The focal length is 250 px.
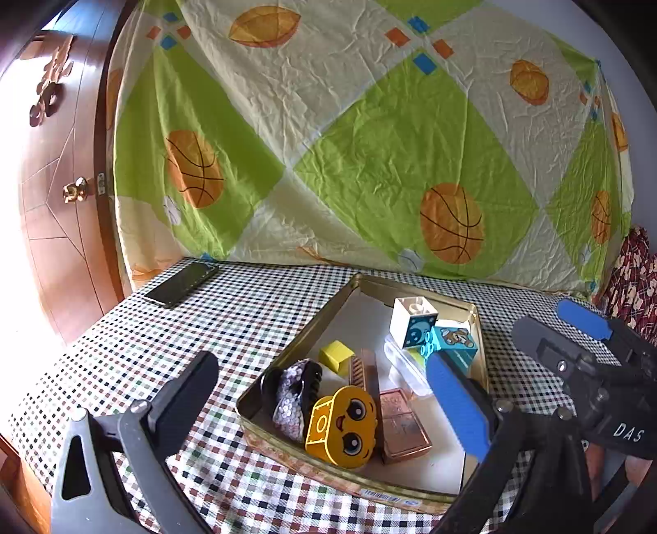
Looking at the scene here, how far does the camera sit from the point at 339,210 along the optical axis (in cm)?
44.7

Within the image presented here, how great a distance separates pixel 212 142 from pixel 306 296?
1.105 ft

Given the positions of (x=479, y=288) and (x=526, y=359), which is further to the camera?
(x=479, y=288)

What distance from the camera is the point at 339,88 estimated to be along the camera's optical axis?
1.088ft

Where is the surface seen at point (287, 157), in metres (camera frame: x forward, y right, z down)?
(0.405, -0.059, -0.220)

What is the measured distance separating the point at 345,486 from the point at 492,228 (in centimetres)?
50.1

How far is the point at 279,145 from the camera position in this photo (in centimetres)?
39.5

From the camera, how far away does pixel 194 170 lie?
0.405 meters

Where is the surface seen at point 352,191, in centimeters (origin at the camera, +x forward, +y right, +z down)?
(42.0, 5.4, -15.7)

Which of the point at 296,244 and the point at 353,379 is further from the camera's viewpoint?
the point at 296,244

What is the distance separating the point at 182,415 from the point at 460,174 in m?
0.496

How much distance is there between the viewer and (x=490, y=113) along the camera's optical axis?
0.314 m

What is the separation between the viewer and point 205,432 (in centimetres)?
17.9

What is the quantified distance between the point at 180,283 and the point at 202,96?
364mm

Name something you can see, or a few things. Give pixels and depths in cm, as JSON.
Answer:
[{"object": "tin", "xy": [311, 328], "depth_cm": 27.6}]

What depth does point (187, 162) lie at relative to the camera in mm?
396

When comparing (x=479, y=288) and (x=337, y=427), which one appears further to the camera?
(x=479, y=288)

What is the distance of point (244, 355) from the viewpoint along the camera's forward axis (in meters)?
0.278
